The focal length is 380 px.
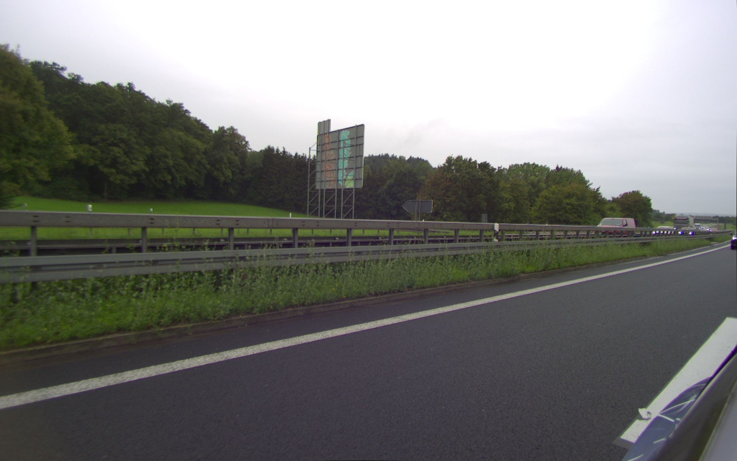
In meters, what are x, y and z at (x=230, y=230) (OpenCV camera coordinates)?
(-2.38, 0.08, 6.80)

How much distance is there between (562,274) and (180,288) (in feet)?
36.9

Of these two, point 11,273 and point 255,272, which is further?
point 255,272

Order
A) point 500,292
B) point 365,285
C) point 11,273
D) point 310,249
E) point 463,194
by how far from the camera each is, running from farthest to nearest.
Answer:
point 463,194
point 500,292
point 365,285
point 310,249
point 11,273

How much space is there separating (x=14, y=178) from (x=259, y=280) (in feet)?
82.7

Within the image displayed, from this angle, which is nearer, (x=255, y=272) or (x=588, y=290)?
(x=255, y=272)

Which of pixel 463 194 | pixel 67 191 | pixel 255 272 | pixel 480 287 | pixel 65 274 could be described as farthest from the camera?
pixel 67 191

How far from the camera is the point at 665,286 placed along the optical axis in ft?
32.3

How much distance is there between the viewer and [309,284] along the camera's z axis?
6.75m

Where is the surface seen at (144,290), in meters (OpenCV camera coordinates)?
(-2.92, 0.83, 5.08)

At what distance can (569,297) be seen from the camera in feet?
26.7

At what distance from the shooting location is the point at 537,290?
360 inches

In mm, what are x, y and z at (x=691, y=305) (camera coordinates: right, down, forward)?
(6345, 1487, 7370)

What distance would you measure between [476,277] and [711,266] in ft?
40.2

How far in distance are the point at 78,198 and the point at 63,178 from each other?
17.4 feet

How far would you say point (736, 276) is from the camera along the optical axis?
39.6 feet

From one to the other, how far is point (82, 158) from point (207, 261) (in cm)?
8730

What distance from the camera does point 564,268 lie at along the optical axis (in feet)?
44.5

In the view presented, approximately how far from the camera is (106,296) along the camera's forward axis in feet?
17.6

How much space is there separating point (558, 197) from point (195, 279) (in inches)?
2924

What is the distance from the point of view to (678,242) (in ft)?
89.7

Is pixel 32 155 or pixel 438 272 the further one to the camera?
pixel 32 155

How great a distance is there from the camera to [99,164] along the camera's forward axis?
77.5 metres
